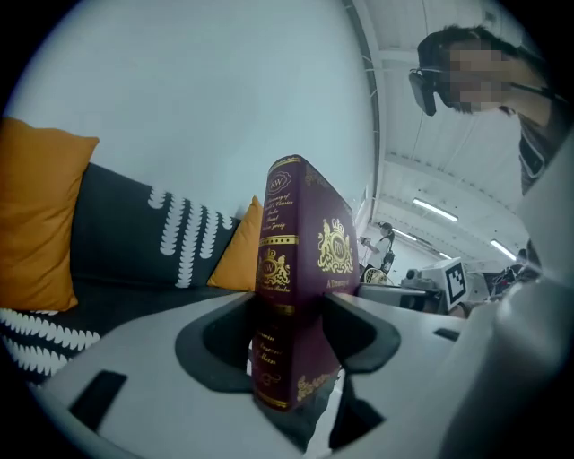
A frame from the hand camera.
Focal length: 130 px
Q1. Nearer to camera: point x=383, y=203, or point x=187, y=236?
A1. Of point x=383, y=203 and point x=187, y=236, nearest the camera position is point x=187, y=236.

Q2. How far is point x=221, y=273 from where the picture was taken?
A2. Along the camera's viewing axis, point x=221, y=273 is 461 millimeters out.

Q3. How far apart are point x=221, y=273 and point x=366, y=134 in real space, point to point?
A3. The Euclidean distance from point x=221, y=273 to point x=366, y=134 measures 2292 millimeters.

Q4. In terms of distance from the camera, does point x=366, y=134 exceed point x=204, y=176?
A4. yes

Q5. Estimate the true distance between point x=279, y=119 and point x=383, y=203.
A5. The direct distance between point x=279, y=119 and point x=383, y=203 works out to 4483 millimeters.

